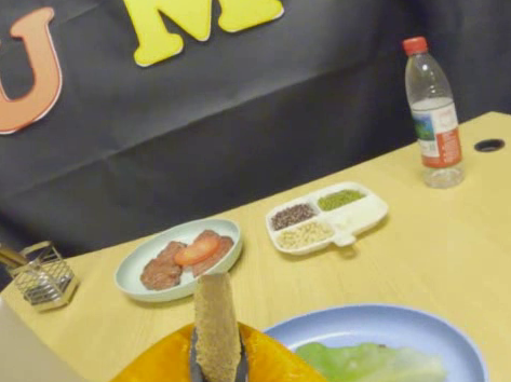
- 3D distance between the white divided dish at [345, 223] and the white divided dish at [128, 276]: 32 centimetres
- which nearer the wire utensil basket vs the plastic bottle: The plastic bottle
